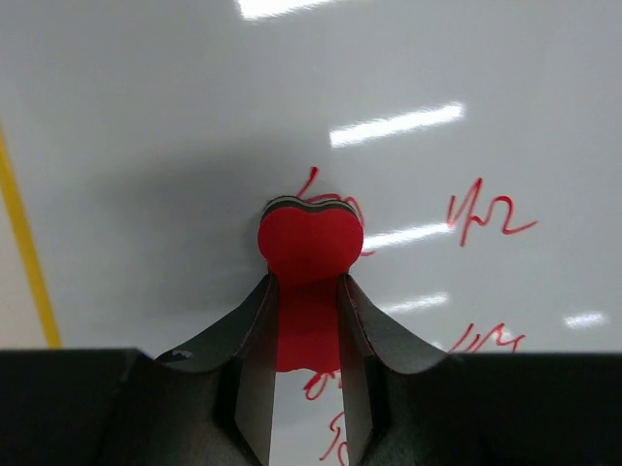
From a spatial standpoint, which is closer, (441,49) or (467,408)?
(467,408)

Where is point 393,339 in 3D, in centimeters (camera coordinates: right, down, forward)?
(1.8, 2.2, 8.5)

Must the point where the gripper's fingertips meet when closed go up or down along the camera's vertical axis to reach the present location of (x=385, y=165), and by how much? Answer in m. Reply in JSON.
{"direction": "up", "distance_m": 0.045}

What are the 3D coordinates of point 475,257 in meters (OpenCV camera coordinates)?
(0.068, 0.008, 0.158)

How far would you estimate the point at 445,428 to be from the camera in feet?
0.129

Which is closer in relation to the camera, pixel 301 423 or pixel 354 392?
pixel 354 392

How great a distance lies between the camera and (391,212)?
150 millimetres

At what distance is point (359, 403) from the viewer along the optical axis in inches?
3.13

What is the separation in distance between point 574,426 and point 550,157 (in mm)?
138

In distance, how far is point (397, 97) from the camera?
13.4 cm

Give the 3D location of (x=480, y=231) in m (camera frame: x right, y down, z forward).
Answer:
(0.068, -0.003, 0.154)

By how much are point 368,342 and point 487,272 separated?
0.099 m

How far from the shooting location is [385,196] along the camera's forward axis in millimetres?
148

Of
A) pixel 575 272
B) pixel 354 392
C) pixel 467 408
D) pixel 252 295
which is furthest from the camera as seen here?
pixel 575 272

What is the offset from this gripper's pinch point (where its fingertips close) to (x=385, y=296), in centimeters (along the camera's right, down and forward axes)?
(3.3, 0.8, 1.4)

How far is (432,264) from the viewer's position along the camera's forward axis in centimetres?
15.9

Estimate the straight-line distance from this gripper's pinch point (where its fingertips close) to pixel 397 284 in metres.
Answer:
0.039

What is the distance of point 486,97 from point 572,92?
0.093 ft

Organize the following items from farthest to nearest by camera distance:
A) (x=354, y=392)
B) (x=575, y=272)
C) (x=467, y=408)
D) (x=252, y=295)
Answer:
(x=575, y=272), (x=252, y=295), (x=354, y=392), (x=467, y=408)

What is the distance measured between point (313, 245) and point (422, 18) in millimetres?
83

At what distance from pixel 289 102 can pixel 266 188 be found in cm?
3.3

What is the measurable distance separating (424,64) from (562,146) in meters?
0.060

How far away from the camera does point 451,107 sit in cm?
13.5

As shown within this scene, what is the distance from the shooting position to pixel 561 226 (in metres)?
0.153

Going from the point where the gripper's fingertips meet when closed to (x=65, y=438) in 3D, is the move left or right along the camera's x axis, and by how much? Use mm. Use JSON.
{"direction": "left", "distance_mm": 18}

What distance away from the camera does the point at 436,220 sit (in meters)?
0.152
